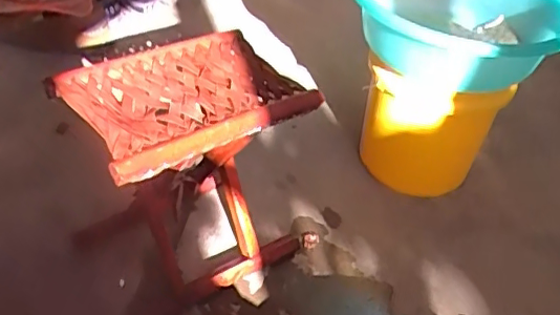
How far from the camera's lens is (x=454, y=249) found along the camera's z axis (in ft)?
3.559

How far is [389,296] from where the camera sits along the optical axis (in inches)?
37.48

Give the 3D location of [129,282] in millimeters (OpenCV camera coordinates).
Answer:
(-246, 205, 958)

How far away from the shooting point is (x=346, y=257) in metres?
1.034

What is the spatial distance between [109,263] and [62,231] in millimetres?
126

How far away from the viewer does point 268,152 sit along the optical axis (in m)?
1.243

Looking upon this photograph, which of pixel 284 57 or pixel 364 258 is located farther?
pixel 284 57

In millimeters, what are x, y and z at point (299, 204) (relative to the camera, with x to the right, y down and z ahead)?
(37, 89, 1121)

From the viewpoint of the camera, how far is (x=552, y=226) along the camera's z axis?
1.149 metres

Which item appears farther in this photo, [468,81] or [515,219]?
[515,219]

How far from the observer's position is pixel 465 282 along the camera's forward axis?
97.2 centimetres

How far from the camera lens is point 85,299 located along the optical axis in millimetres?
964

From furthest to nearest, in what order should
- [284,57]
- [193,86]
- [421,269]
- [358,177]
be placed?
[284,57]
[358,177]
[421,269]
[193,86]

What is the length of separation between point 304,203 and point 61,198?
45.1 centimetres

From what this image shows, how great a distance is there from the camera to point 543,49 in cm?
92.9

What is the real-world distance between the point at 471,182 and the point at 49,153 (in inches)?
33.77

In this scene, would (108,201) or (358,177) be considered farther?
(358,177)

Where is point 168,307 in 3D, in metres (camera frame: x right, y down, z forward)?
(-0.179, 0.240, 0.938)

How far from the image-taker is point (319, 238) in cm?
104.4

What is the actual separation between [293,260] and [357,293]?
12.1 centimetres

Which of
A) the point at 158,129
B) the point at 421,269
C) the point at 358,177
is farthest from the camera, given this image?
the point at 358,177

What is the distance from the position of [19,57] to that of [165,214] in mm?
815

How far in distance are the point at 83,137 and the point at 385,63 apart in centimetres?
60.7
